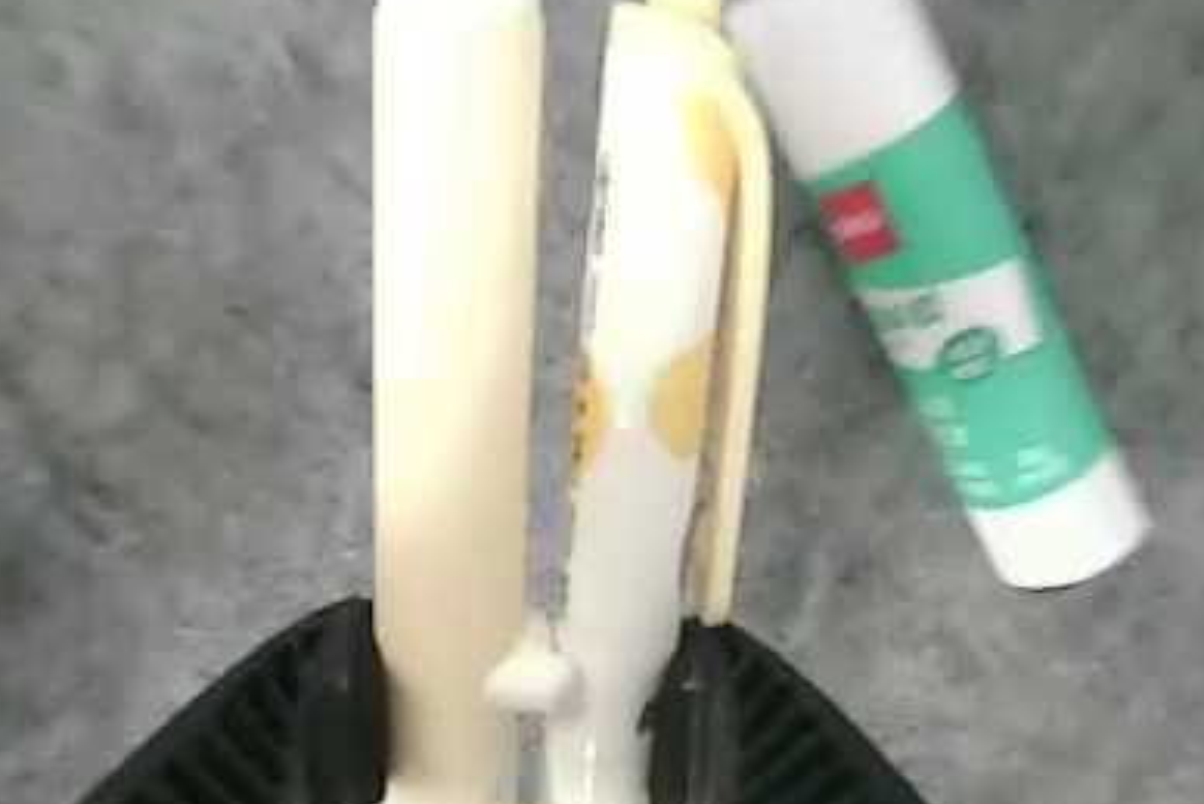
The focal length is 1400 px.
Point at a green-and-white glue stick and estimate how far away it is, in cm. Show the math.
Position in the image: (836, 38)
Edges: (863, 305), (1018, 233)
Size in pixels = √((1018 - 863)² + (305 - 233)²) = 171 px
Physical size ≈ 1.9 cm
Distance = focal length × physical size / size in pixels = 1400 × 1.9 / 171 = 15.6 cm
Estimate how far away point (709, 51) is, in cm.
10.2
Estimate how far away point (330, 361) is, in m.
0.181
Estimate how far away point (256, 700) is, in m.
0.115
